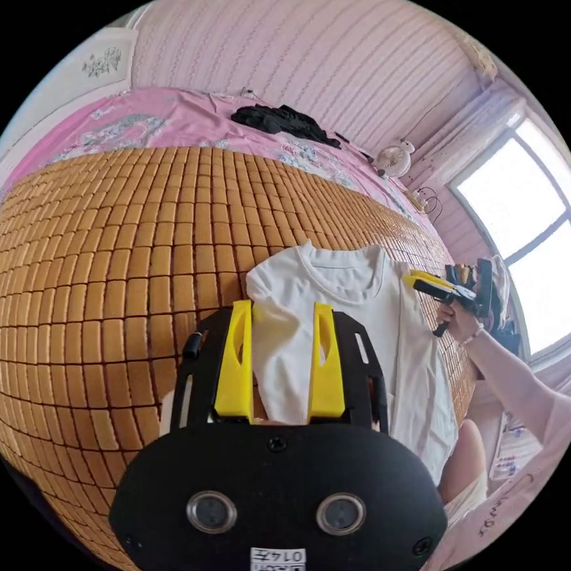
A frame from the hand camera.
The distance between the lens and pixel column 223, row 332 is 8.9 cm.
From where the picture was taken, pixel column 404, row 264 is about 40.4 cm away.
Between pixel column 223, row 332 and pixel column 258, row 198, the distance is 26.2 cm.
Going straight from pixel column 135, row 399 to pixel column 264, row 271 covers 18.0 cm.
The distance between the lens and pixel column 173, row 267 is 17.4 cm.
